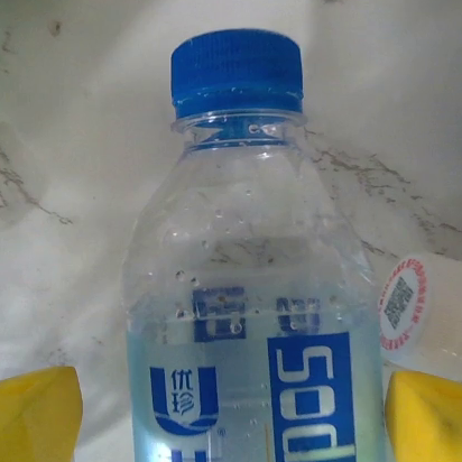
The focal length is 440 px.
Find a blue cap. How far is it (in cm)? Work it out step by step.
Location: (228, 70)
Edge pixels: (172, 75), (300, 68)
Apparent size = sqrt((300 - 172)^2 + (75 - 68)^2) = 128 px
Physical size ≈ 3.1 cm
Depth = focal length * physical size / apparent size = 440 * 3.1 / 128 = 10.7 cm
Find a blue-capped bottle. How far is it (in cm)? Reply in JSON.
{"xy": [250, 290], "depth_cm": 8.5}
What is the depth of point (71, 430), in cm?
8.9
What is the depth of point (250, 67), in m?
0.099
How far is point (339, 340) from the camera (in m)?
0.084
